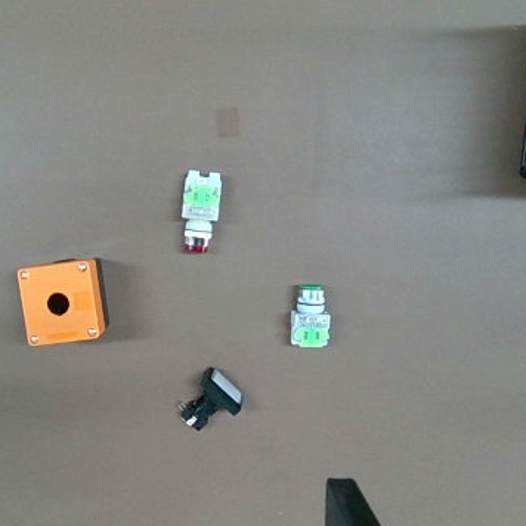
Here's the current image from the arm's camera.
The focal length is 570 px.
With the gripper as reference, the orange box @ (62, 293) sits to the left.
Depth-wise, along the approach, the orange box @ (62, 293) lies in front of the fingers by 39 centimetres.
